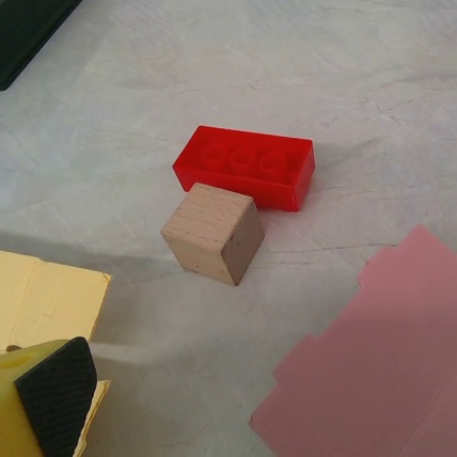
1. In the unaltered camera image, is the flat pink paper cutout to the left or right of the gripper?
right
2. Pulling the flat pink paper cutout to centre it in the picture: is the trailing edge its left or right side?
right
